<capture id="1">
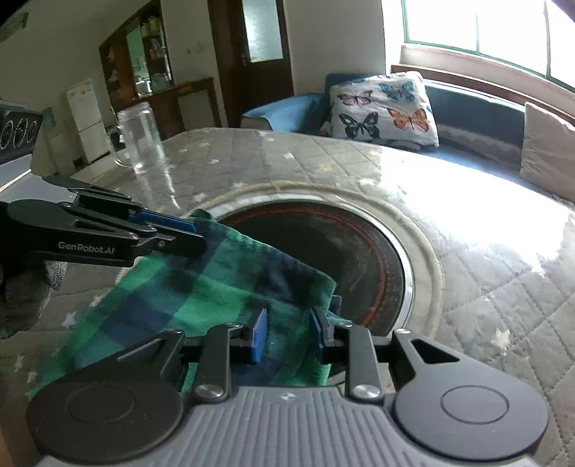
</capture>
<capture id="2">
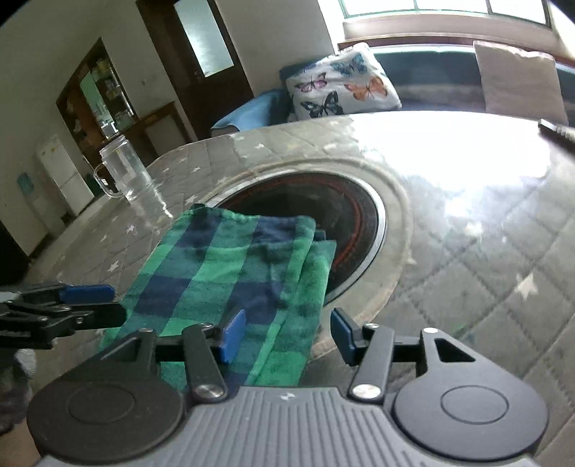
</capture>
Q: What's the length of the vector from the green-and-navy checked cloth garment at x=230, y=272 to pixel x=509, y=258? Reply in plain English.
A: ~23.9 cm
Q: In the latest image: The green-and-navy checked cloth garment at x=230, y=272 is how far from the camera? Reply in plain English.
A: 22.2 cm from the camera.
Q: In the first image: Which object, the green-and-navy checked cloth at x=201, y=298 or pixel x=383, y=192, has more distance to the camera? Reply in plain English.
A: Pixel x=383, y=192, I'd say.
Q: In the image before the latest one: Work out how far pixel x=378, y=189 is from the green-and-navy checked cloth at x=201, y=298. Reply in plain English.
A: Close to 26.1 cm.
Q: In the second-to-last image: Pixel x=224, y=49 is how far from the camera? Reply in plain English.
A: That's 205.8 cm.
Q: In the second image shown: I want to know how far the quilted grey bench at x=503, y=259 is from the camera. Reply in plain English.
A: It's roughly 16.7 cm from the lens.
